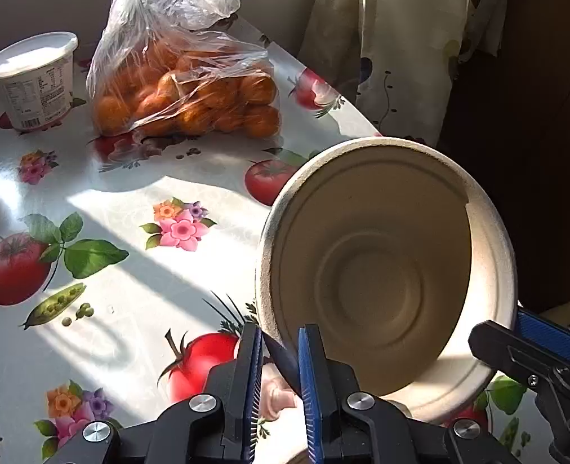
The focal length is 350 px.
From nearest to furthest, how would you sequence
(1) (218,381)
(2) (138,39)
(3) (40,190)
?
1. (1) (218,381)
2. (3) (40,190)
3. (2) (138,39)

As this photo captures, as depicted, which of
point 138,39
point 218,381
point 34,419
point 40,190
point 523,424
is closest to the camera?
point 218,381

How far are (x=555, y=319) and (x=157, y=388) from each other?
0.96m

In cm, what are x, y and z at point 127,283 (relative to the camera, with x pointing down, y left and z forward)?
(3.6, 11.2, 22.7)

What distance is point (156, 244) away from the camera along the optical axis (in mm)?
253

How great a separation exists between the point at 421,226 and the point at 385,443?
0.14 meters

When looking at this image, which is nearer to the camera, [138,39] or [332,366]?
[332,366]

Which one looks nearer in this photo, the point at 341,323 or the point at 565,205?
the point at 341,323

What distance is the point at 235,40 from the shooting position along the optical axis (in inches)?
13.53

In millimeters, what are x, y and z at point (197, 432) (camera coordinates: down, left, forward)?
(47, 20, 69)

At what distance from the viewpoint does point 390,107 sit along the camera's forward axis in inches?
19.67

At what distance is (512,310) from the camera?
0.14 m

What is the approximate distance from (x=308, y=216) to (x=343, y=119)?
0.26 m

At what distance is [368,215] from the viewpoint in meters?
0.17

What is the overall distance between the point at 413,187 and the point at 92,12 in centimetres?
55.8

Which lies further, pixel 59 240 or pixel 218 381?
pixel 59 240

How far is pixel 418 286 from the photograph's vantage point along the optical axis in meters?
0.18

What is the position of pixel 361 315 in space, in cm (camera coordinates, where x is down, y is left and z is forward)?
(4.4, -4.1, 17.6)

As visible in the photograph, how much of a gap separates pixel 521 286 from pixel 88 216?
1.06 meters

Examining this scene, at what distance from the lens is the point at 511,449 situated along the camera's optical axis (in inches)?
7.48

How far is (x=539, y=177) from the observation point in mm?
733

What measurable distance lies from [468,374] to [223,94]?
0.31m

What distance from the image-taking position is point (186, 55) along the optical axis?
1.042ft
